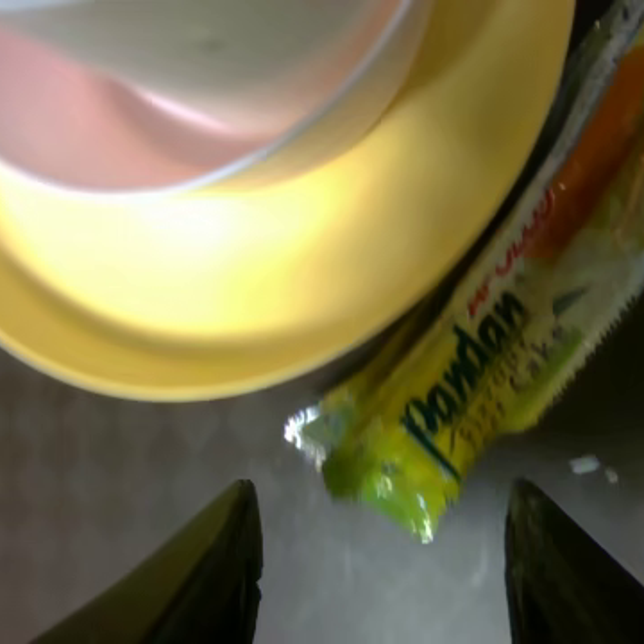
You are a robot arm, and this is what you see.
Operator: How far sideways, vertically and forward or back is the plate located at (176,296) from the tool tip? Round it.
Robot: The plate located at (176,296) is 2 in left, 0 in up and 3 in forward.
